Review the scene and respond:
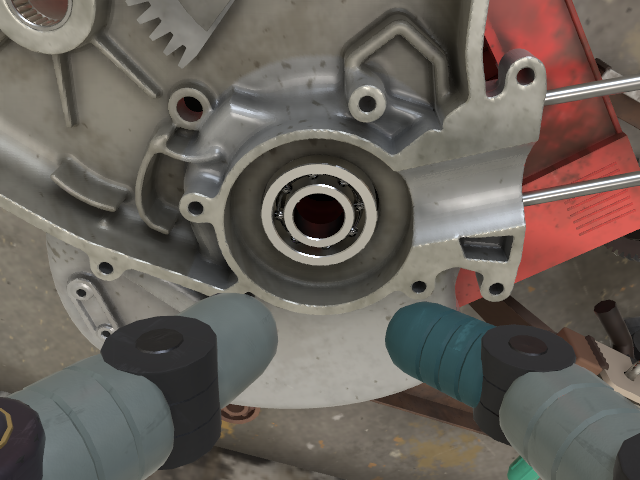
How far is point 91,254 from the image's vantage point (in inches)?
11.46

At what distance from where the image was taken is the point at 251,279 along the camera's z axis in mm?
296

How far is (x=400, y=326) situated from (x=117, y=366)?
8.7 centimetres

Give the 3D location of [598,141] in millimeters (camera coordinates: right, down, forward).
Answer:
(158, -56, 337)

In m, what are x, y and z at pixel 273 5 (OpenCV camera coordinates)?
(-0.021, -0.104, 0.263)

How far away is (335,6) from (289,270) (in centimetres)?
13.2

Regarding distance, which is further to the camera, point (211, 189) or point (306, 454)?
point (306, 454)

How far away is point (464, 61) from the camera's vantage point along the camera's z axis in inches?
9.45

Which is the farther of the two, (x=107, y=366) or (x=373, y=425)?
(x=373, y=425)

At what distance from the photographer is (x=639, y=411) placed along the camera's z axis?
0.144m

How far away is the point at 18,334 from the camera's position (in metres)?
0.682

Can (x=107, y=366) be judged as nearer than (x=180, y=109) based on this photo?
Yes

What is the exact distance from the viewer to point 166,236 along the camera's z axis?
315mm

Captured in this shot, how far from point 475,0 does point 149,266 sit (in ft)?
0.624

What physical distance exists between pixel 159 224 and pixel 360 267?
0.348ft

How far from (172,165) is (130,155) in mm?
22

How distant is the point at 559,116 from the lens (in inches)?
13.00

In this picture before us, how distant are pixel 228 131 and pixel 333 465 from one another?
0.612 metres

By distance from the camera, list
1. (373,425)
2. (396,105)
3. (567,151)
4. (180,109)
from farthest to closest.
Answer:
(373,425), (567,151), (180,109), (396,105)

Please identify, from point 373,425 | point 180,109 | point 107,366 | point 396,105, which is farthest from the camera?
point 373,425

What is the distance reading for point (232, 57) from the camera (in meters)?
0.275

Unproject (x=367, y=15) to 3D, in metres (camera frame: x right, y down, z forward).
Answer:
(0.021, -0.100, 0.263)

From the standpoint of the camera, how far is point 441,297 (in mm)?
343
